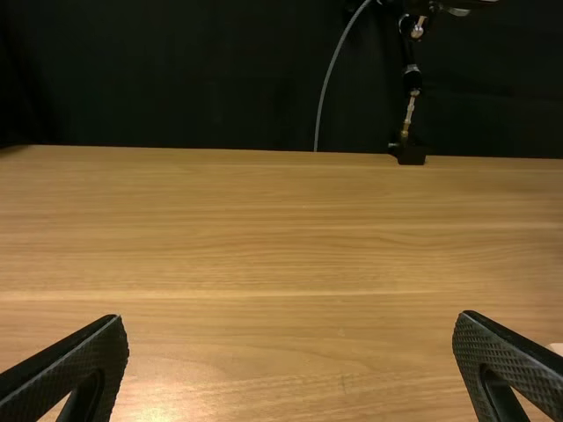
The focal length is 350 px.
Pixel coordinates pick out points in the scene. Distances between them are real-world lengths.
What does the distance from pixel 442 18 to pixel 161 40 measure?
487 mm

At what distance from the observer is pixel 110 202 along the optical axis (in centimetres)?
43.2

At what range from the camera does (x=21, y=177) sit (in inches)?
18.80

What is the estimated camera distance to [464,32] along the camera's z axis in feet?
2.019

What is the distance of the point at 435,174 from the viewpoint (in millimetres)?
566

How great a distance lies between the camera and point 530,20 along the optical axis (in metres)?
0.617

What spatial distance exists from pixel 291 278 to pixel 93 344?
267mm

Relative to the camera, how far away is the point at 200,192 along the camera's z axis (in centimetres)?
46.8

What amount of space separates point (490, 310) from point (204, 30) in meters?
0.565

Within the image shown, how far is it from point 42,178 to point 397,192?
50.1 centimetres

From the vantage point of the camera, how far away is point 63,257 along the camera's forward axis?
0.337m

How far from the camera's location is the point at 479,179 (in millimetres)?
554

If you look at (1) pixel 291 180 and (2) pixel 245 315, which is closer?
(2) pixel 245 315

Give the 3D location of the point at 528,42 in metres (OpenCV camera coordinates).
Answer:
(0.453, -0.310, 0.634)

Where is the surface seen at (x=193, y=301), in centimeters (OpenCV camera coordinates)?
(-7.9, 8.0, 29.7)

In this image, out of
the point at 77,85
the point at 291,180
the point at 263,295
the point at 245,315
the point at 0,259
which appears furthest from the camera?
the point at 77,85

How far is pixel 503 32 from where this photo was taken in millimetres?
622

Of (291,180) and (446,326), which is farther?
(291,180)

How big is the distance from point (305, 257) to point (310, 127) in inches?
14.48

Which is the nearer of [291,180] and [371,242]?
[371,242]

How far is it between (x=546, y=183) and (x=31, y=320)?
2.321 feet

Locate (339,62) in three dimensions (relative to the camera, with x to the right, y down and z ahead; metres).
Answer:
(0.097, -0.262, 0.612)

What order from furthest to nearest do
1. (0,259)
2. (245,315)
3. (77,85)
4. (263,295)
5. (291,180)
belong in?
(77,85)
(291,180)
(0,259)
(263,295)
(245,315)
